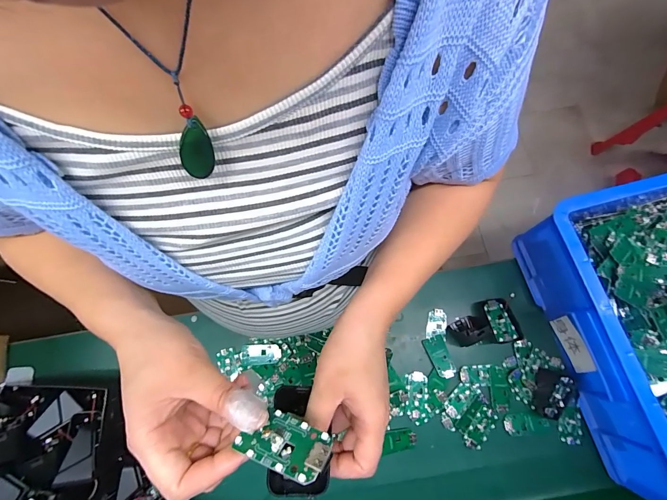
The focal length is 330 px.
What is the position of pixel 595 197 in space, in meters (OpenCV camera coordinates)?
(0.351, -0.071, 0.439)

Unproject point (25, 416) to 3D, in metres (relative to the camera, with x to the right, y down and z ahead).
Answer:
(-0.431, 0.233, 0.457)

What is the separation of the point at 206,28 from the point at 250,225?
0.102 metres

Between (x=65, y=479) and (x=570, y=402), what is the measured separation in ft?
2.263

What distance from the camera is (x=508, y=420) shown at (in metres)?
0.497

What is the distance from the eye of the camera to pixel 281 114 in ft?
0.534

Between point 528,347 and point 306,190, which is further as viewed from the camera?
point 528,347

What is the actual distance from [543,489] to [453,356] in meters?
0.210

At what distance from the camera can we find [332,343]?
0.242m

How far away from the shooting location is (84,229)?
18.6 cm

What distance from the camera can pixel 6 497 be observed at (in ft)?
1.233

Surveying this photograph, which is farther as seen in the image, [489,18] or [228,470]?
[228,470]

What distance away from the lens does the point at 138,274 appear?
23.5 centimetres

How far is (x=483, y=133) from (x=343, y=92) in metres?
0.117

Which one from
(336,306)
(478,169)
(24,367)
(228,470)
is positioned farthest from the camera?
(24,367)

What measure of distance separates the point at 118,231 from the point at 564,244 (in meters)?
0.498

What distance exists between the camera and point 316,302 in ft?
1.210

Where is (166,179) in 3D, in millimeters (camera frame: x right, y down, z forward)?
(-94, -40, 184)

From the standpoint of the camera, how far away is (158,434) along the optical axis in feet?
0.622

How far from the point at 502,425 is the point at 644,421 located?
170mm

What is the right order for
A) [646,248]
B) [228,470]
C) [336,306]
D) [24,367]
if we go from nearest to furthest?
1. [228,470]
2. [336,306]
3. [646,248]
4. [24,367]

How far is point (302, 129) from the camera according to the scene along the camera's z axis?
0.566 feet

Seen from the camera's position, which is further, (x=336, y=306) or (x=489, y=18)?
(x=336, y=306)
